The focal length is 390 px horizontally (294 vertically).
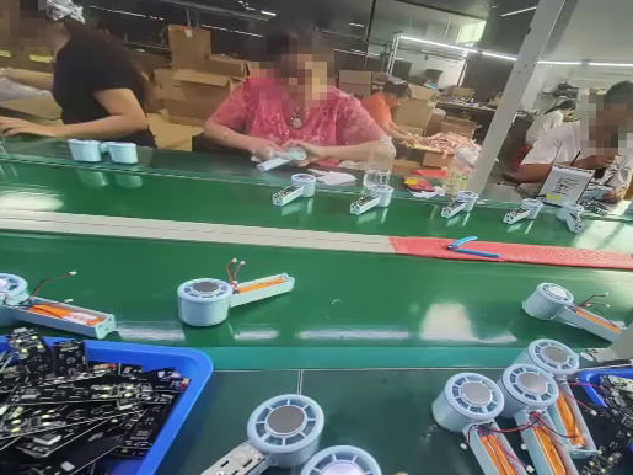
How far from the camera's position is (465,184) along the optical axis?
41.24 inches

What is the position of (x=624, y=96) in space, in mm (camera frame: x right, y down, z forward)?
(1133, -701, 1291)

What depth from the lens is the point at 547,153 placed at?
1.42m

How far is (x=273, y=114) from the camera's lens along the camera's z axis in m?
1.18

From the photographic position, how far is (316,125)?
1197mm

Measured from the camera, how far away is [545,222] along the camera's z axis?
1.12 meters

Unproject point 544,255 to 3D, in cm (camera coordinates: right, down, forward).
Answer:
(49.3, 5.1, 76.0)

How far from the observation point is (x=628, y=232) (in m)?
3.70

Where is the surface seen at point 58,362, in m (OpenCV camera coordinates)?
(-0.237, 0.159, 0.408)

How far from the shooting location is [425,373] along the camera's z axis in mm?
409

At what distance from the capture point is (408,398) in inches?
15.11

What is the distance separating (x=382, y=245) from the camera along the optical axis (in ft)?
2.51
